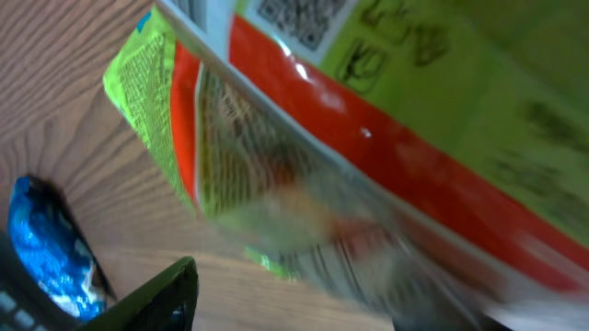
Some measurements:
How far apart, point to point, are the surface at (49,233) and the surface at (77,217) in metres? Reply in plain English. Looks like 0.024 m.
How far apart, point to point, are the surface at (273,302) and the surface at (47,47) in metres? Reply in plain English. Looks like 0.202 m.
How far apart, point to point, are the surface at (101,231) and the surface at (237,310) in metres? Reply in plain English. Looks like 0.143 m.
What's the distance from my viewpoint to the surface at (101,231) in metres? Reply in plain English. 0.265 m from the camera.
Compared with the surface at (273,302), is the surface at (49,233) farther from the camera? Yes
